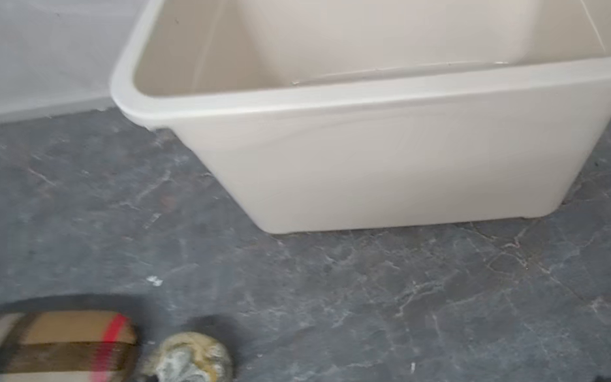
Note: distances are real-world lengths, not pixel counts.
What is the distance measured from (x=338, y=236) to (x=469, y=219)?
0.355 ft

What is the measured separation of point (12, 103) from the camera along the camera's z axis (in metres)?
0.582

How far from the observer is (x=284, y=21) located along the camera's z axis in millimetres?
441

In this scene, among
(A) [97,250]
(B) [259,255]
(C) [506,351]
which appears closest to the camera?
(C) [506,351]

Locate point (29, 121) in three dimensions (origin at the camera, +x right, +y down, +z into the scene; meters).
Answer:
(-0.305, -0.077, 0.554)

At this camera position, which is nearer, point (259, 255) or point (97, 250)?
point (259, 255)

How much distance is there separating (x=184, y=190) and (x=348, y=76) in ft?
0.663

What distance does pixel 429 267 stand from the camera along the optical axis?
0.336 metres

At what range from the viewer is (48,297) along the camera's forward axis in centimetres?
41.8

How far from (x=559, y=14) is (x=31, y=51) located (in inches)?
21.50

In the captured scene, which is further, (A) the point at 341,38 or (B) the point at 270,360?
(A) the point at 341,38

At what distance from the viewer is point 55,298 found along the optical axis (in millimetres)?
415

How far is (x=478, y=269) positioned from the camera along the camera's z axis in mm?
324

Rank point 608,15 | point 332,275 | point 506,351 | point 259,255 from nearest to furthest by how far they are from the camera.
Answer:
point 608,15, point 506,351, point 332,275, point 259,255

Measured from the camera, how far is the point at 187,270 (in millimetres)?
394

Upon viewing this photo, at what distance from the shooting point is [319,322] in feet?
1.110

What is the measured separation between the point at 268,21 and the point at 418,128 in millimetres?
260

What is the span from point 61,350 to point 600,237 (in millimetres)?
395

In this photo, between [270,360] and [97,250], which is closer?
[270,360]

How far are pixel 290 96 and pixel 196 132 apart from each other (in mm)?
64

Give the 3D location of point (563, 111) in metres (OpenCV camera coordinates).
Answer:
(0.139, -0.040, 0.214)

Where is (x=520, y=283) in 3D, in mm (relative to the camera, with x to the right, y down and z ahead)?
(160, 64, 309)

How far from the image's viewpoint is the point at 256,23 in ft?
1.431
